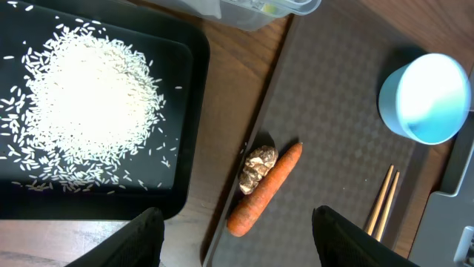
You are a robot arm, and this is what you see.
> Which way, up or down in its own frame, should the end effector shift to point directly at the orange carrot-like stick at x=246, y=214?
Down
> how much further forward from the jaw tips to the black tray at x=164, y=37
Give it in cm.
19.1 cm
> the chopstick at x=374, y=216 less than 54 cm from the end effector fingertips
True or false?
True
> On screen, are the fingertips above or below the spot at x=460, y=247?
Above
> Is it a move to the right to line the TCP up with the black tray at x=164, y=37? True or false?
False
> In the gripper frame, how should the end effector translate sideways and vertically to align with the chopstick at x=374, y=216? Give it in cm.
Right by 20.9 cm / down by 20.3 cm
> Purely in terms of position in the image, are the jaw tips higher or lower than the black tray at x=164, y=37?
Lower
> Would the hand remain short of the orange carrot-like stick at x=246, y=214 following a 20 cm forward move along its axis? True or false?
False
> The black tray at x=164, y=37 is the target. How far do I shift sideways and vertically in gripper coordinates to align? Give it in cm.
Left by 7.6 cm / up by 5.3 cm
